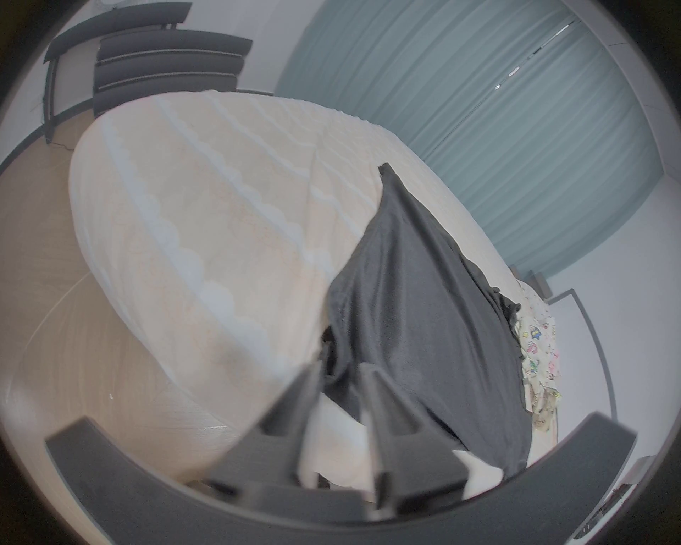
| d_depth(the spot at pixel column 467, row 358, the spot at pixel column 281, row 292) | 2.4 inches. |
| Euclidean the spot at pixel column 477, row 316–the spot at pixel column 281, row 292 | 11.8 inches. |
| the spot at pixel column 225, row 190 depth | 5.1 inches. |
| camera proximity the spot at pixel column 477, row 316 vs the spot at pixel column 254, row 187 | The spot at pixel column 254, row 187. |
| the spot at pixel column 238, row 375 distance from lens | 3.4 inches. |
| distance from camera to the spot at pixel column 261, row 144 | 7.5 inches. |
